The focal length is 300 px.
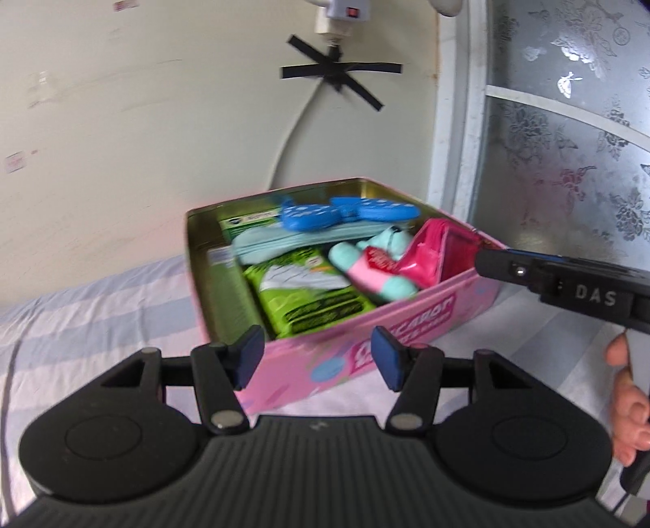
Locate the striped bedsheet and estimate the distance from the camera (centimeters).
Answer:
(81, 309), 30.7 centimeters

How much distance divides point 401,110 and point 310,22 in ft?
0.773

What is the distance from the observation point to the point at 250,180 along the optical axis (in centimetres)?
43.6

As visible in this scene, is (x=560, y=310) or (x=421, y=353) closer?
(x=421, y=353)

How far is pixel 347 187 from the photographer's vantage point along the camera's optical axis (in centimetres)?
49.1

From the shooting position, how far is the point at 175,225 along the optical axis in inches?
16.23

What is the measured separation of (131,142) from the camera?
0.325 m

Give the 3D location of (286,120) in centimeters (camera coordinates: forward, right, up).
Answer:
(41.6, -4.4, 21.0)

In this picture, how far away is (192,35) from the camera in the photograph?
0.290 meters

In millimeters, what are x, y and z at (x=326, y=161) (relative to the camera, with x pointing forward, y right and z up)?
(480, 16, 165)

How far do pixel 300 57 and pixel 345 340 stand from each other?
39.5 cm

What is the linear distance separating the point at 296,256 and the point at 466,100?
49.0 centimetres

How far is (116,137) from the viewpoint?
1.018 ft

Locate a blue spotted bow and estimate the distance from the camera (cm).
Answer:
(345, 213), 32.8 cm

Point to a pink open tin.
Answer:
(345, 345)

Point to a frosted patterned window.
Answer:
(568, 142)

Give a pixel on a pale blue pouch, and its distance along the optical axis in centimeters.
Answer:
[284, 244], 30.6 centimeters

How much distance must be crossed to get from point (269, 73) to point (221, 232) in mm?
246

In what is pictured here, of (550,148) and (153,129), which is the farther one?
(550,148)

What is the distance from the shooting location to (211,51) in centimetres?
31.5

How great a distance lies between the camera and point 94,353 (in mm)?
246

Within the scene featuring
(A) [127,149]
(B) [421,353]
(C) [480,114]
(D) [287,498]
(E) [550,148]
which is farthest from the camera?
(C) [480,114]
